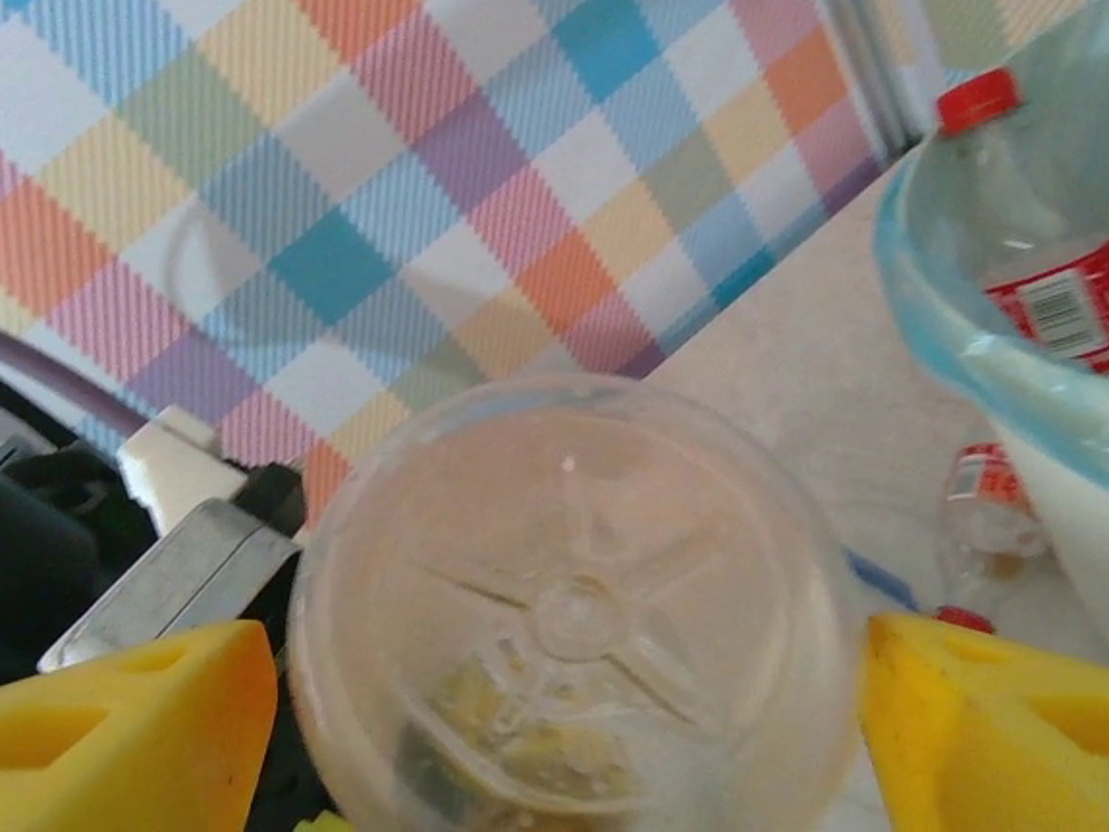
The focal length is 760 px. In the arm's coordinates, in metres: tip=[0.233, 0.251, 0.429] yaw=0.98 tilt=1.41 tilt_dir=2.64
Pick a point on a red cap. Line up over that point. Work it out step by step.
Red cap: pixel (980, 99)
Spot straight below the gripper: (562, 657)
Offset right in the picture ≈ 0.144 m
Offset up in the picture ≈ 0.261 m
Picture right, in the arm's axes = (cos(yaw), sin(yaw)) = (cos(0.98), sin(0.98)) = (0.557, 0.830)
Picture up, in the arm's axes = (-sin(yaw), cos(yaw)) = (-0.830, 0.557)
Move = offset right * picture right + offset up * picture up = 0.144 * (0.557, 0.830) + 0.261 * (-0.830, 0.557) = (-0.136, 0.265) m
Goal = tip + move = (0.233, 0.251) + (-0.136, 0.265) = (0.097, 0.516) m
Distance to move = sqrt((-0.136)^2 + 0.265^2) = 0.298 m
Lined up to begin with (within 0.02 m)? 0.298 >= 0.02, so no
